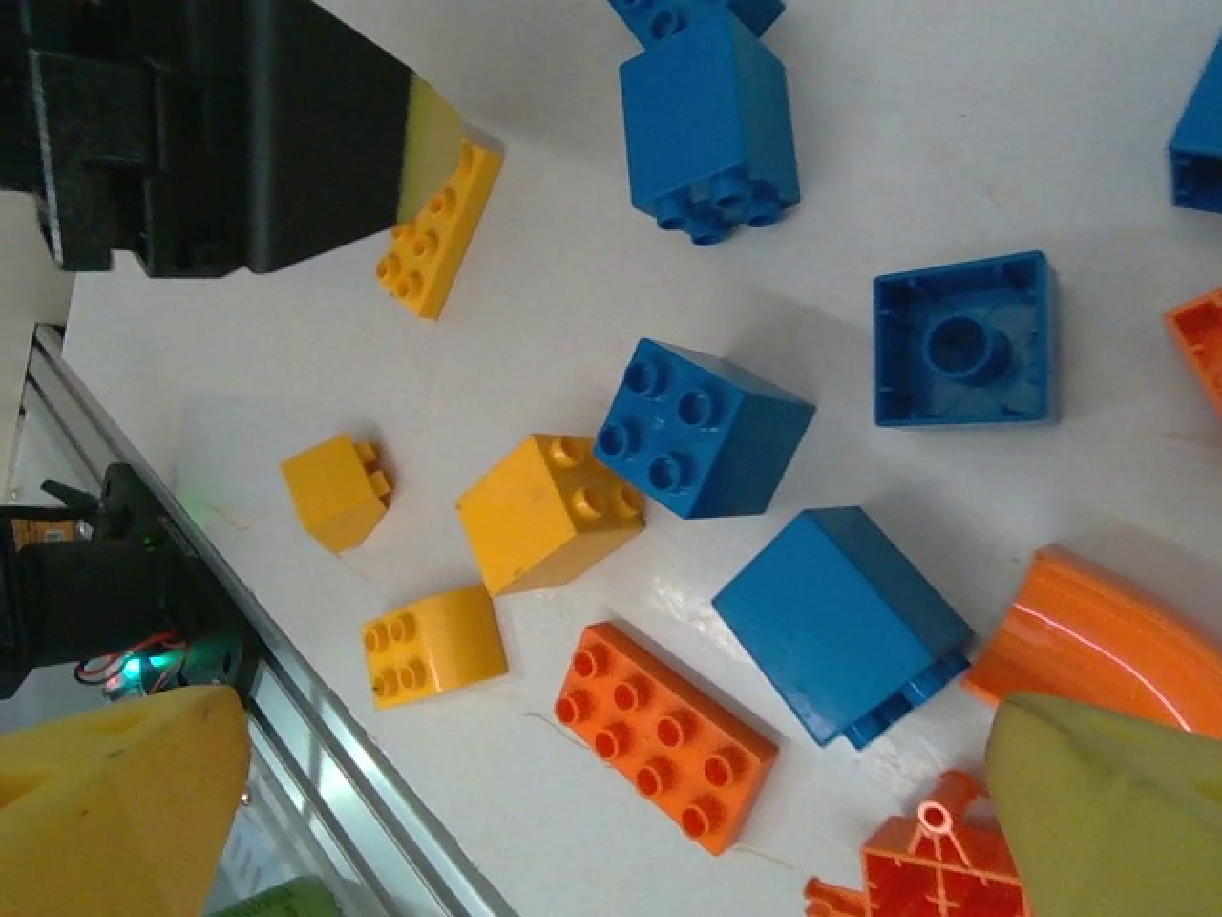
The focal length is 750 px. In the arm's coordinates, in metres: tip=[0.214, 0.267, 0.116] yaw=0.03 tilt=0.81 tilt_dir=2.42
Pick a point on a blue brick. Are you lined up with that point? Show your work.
Blue brick: pixel (842, 621)
Going straight down, the gripper lands at: (835, 641)
Gap right in the picture ≈ 0.001 m
Gap up in the picture ≈ 0.004 m
Picture right, in the arm's axes = (cos(yaw), sin(yaw)) = (cos(0.03), sin(0.03)) = (1.000, 0.030)
Picture up, in the arm's axes = (-sin(yaw), cos(yaw)) = (-0.030, 1.000)
Move = gap right × picture right + gap up × picture up = 0.001 × (1.000, 0.030) + 0.004 × (-0.030, 1.000) = (0.001, 0.004) m
Target = tip + move = (0.214, 0.267) + (0.001, 0.004) = (0.215, 0.271) m
Distance to move = √(0.001² + 0.004²) = 0.004 m
Lined up (within 0.02 m)? 0.004 < 0.02, so yes
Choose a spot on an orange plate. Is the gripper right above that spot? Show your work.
Orange plate: pixel (690, 755)
Going straight down, the gripper lands at: (835, 641)
Gap right in the picture ≈ -0.049 m
Gap up in the picture ≈ -0.040 m
Picture right, in the arm's axes = (cos(yaw), sin(yaw)) = (cos(0.03), sin(0.03)) = (1.000, 0.030)
Picture up, in the arm's axes = (-sin(yaw), cos(yaw)) = (-0.030, 1.000)
Move = gap right × picture right + gap up × picture up = -0.049 × (1.000, 0.030) + (-0.040) × (-0.030, 1.000) = (-0.048, -0.041) m
Target = tip + move = (0.214, 0.267) + (-0.048, -0.041) = (0.166, 0.226) m
Distance to move = √((-0.048)² + (-0.041)²) = 0.063 m
Lined up (within 0.02 m)? 0.063 ≥ 0.02, so no
